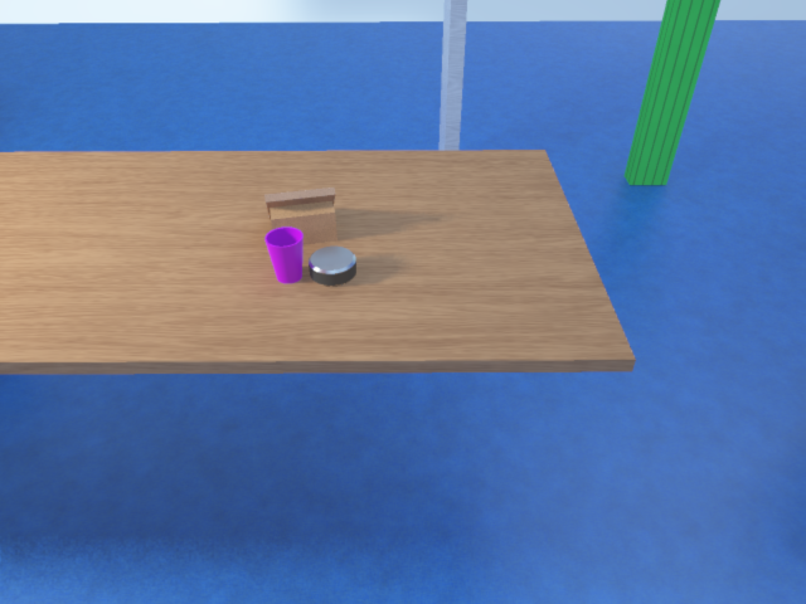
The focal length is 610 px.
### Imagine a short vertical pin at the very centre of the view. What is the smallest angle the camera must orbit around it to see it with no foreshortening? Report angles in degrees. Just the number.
39

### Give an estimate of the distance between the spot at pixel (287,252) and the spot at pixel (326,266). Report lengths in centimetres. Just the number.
7.4

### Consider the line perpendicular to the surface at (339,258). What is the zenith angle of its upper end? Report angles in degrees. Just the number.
0

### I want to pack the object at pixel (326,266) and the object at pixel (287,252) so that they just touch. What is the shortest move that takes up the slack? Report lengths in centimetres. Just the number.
1.0

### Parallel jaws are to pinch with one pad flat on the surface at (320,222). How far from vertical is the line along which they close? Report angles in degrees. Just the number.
90

